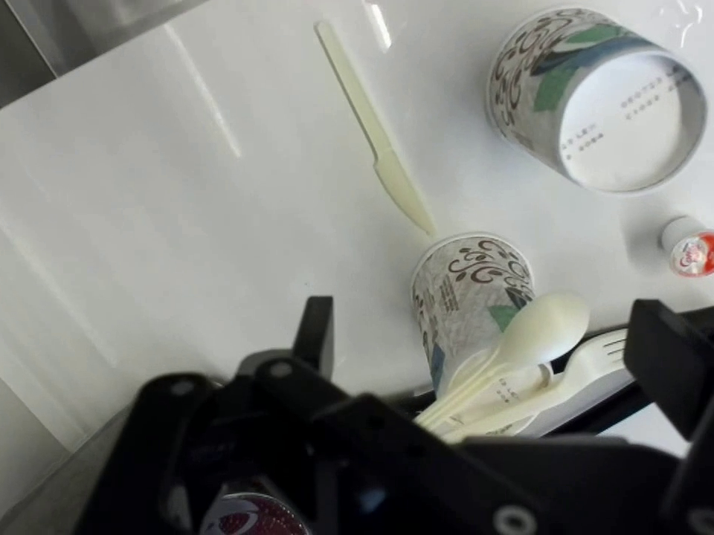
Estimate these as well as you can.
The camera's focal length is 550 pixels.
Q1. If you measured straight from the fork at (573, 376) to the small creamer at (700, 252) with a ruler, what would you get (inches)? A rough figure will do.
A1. Approx. 5 inches

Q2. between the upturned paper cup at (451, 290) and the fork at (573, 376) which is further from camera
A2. The upturned paper cup

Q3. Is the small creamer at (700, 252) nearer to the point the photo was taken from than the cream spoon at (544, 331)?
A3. Nope

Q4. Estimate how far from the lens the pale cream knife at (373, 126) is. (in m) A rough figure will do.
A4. Approx. 0.34 metres

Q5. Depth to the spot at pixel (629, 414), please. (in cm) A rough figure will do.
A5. Approx. 41 centimetres

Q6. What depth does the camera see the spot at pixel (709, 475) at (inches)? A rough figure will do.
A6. Approx. 3 inches

